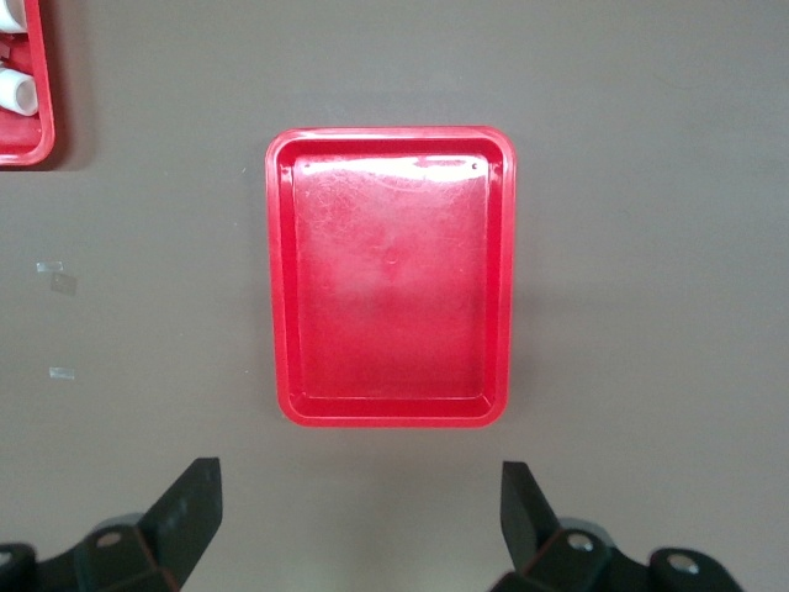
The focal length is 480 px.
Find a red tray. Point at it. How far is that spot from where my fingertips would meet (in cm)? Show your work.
Where the fingertips would meet: at (366, 471), depth ≈ 16.4 cm
Red tray: at (392, 218), depth ≈ 53.8 cm
Ahead = object depth - fingertip depth = 53.8 - 16.4 = 37.4 cm
Right of the fingertips ≈ 0.5 cm
Down from the fingertips ≈ -14.9 cm
Distance = sqrt(ahead^2 + right^2 + down^2) = sqrt(37.4^2 + 0.5^2 + (-14.9)^2) = 40.3 cm
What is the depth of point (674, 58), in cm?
50.2
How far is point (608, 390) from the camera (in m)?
0.569
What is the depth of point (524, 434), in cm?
58.2
